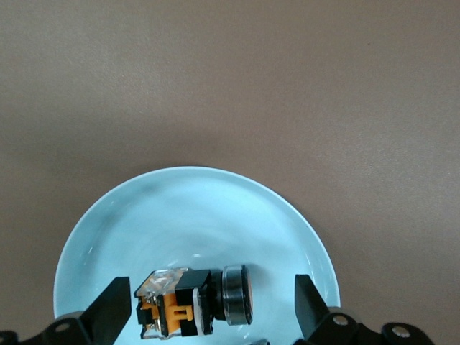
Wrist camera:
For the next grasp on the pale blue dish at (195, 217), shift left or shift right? left
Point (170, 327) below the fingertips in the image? yes
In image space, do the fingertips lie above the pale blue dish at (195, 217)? no
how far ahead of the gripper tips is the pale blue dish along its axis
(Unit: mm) 27
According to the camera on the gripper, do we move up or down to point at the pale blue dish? up
